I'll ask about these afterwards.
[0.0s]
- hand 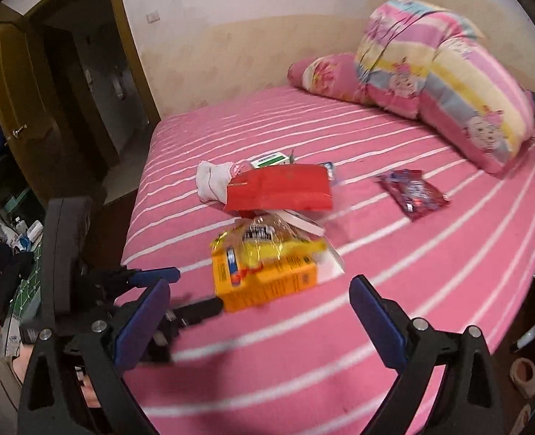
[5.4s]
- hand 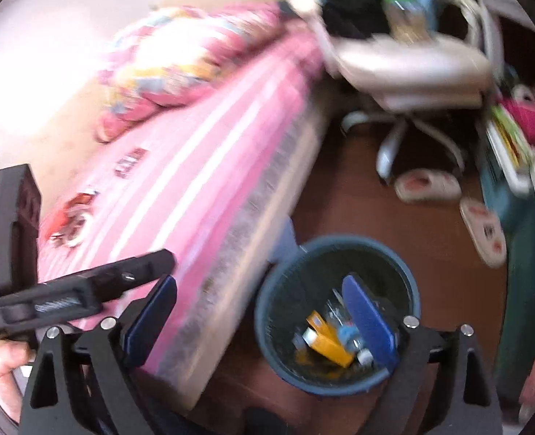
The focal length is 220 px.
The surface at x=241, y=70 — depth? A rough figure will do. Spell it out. Sixty-six centimetres
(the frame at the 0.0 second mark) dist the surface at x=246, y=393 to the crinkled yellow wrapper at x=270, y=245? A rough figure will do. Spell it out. Sixteen centimetres
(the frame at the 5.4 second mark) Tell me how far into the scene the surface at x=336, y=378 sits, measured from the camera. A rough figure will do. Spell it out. Thirty centimetres
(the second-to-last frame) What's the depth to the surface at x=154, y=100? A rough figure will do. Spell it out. One hundred thirty centimetres
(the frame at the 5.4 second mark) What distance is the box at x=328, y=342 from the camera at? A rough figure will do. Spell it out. Forty-five centimetres
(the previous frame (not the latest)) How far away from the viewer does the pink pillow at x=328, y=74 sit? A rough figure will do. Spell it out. Eighty centimetres
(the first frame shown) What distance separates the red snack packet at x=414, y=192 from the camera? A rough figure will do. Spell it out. Thirty-two centimetres
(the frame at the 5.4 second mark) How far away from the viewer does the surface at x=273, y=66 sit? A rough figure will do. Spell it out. Fifty-nine centimetres
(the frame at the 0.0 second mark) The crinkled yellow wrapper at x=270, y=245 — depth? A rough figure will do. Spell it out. Twenty-two centimetres
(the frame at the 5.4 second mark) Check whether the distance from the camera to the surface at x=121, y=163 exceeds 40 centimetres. Yes
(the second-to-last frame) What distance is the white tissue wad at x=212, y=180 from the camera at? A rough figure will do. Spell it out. Thirty-eight centimetres
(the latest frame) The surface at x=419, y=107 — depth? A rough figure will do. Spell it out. Forty-five centimetres
